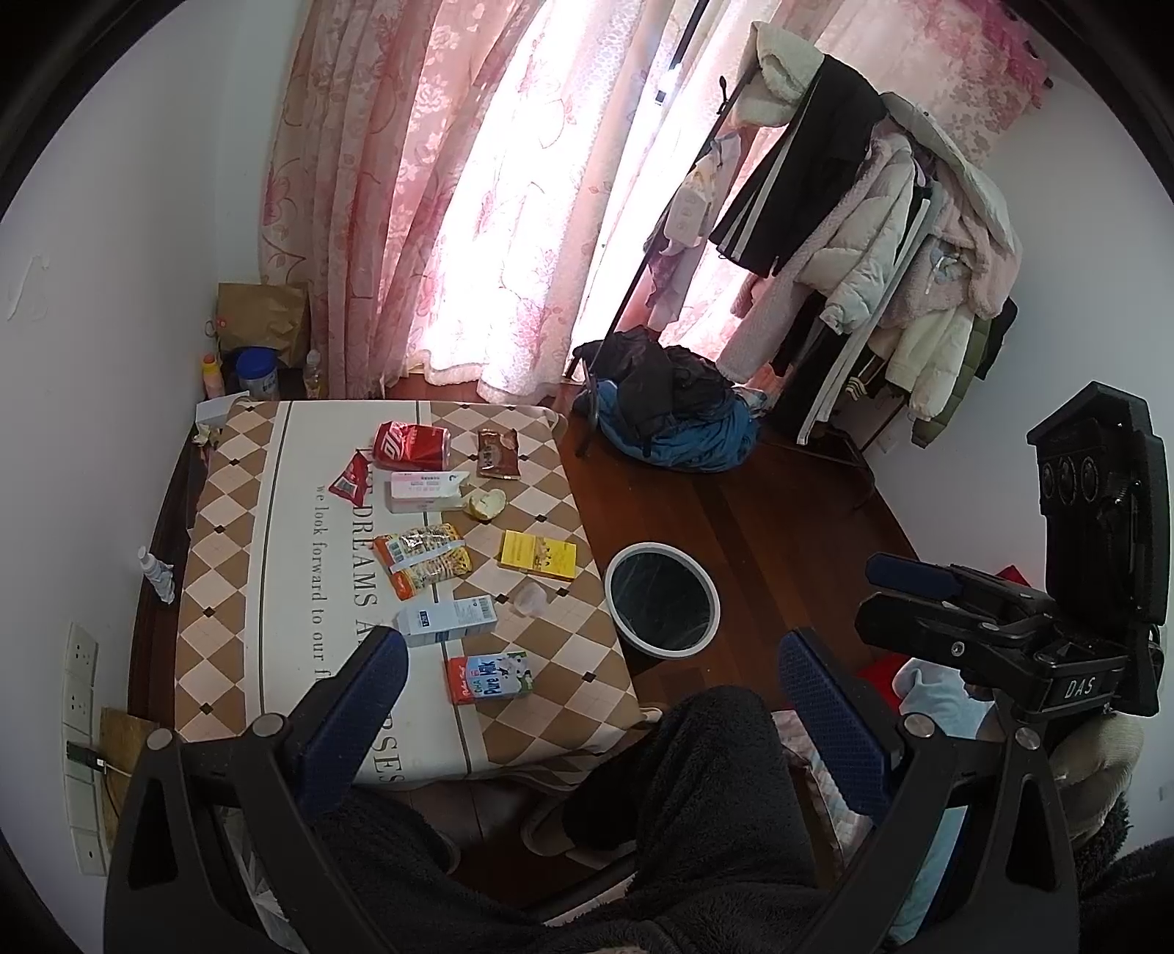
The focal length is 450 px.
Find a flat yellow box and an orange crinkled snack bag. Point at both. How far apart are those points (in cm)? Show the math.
Flat yellow box: pixel (538, 556), depth: about 59.2 cm
Orange crinkled snack bag: pixel (424, 558), depth: about 51.1 cm
Difference in the image plane: about 13.0 cm
Depth difference = 59.2 - 51.1 = 8.1 cm
Distance = sqrt(difference in the image plane^2 + depth difference^2) = sqrt(13.0^2 + 8.1^2) = 15.3 cm
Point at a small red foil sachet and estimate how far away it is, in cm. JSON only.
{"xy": [351, 478], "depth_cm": 53.9}
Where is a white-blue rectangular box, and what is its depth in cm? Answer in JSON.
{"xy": [446, 621], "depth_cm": 46.5}
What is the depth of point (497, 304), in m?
1.196
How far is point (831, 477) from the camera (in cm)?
191.0
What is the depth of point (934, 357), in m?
1.107
